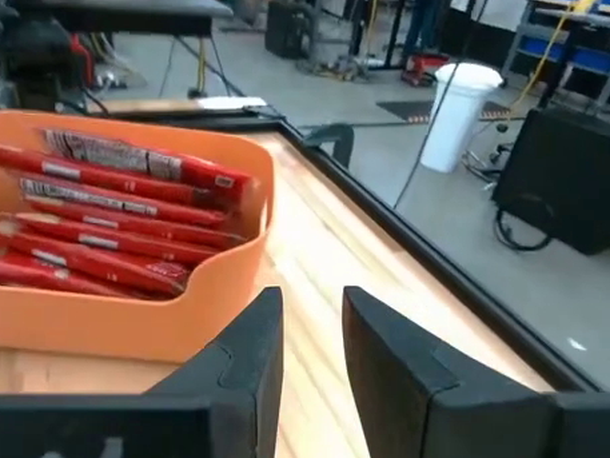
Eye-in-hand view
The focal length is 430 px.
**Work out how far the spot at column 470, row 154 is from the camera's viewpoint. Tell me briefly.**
Estimated at 2.92 metres.

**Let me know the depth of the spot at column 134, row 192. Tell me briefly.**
Maybe 0.33 metres.

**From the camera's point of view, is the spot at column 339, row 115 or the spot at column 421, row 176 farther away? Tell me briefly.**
Probably the spot at column 339, row 115.

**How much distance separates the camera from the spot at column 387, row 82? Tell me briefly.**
4.14 metres, roughly.

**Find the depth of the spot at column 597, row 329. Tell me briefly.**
Its depth is about 1.70 metres.

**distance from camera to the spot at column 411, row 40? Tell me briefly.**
Depth: 3.96 metres.

